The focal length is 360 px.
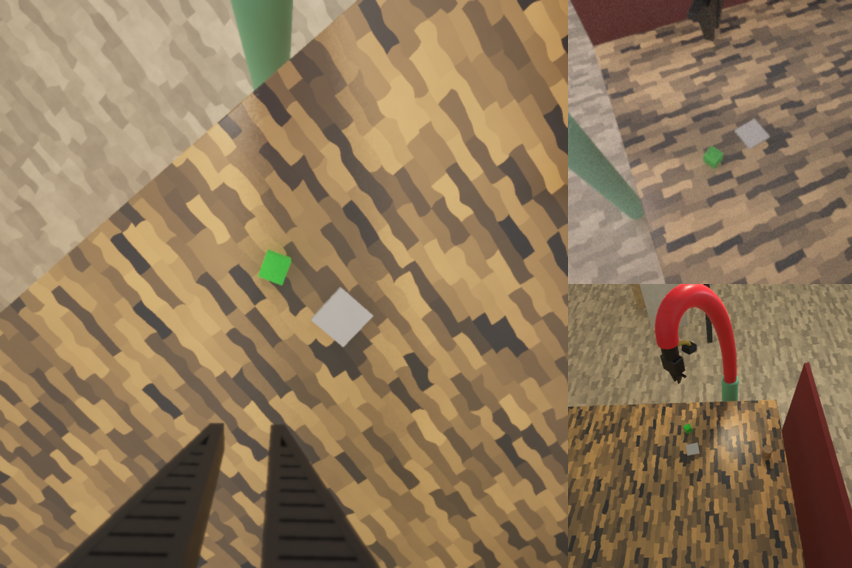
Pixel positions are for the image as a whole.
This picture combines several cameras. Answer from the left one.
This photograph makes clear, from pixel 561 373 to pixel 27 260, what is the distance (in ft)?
4.607

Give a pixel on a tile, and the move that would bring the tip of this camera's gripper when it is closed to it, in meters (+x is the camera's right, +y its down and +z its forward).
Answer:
(341, 317), offset (0.081, -0.006, 0.328)

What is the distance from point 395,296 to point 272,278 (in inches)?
6.11

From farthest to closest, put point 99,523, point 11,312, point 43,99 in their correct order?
point 43,99 > point 99,523 > point 11,312

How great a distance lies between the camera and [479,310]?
442mm

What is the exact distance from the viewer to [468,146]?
0.400 meters

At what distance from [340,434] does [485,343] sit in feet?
0.727

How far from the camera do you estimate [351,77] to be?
385 mm

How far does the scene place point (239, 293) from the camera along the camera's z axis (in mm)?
437

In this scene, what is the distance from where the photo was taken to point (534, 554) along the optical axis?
0.524 m

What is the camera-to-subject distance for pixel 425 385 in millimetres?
464

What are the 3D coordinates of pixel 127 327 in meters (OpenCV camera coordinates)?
(-0.196, 0.054, 0.446)

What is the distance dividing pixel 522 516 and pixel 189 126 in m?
1.172

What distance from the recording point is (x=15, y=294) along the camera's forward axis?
1194 millimetres

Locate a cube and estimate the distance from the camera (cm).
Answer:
(274, 267), 40.0 cm

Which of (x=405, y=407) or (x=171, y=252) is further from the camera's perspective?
(x=405, y=407)

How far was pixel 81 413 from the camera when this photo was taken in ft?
1.549

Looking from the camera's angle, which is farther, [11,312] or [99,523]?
[99,523]

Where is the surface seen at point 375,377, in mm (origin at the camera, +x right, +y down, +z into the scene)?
(119, 121, 462)
